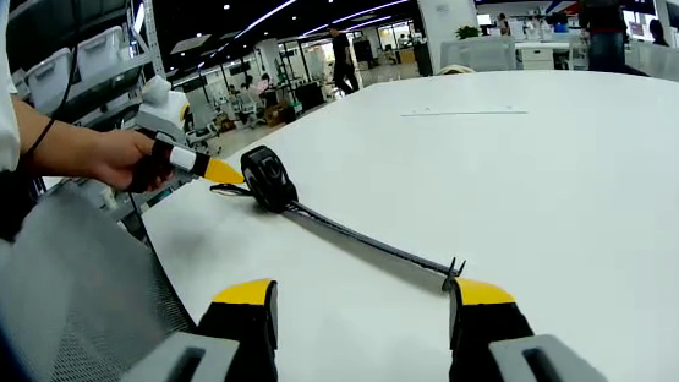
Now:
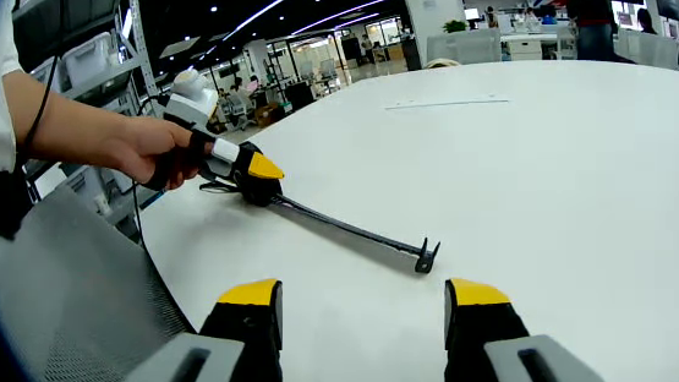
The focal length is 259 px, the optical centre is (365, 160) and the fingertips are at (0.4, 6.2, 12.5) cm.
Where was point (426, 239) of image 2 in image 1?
[454, 258]
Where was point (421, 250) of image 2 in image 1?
[448, 269]
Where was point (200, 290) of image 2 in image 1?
[205, 293]
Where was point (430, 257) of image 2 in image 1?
[454, 275]
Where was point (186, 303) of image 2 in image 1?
[192, 305]
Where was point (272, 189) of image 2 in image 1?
[287, 195]
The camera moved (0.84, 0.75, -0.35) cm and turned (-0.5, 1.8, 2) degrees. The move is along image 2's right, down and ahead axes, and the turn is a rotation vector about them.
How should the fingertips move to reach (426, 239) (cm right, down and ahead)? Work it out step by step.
Same point in image 1: (454, 258)
Lens distortion: too large to triangulate
Depth ≈ 17.3 cm
Right of the camera ≈ 4.3 cm
Down from the camera ≈ 5.5 cm
From the fingertips = (right, down, depth) - fingertips = (4.3, 5.5, 17.3) - (0.4, 6.2, 12.5) = (3.9, -0.7, 4.8) cm
Between the fingers? no
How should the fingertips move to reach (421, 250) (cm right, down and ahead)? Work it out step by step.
Same point in image 1: (448, 269)
Lens distortion: too large to triangulate
Depth ≈ 17.8 cm
Right of the camera ≈ 4.1 cm
Down from the camera ≈ 6.5 cm
From the fingertips = (right, down, depth) - fingertips = (4.1, 6.5, 17.8) - (0.4, 6.2, 12.5) = (3.7, 0.3, 5.3) cm
Between the fingers? no
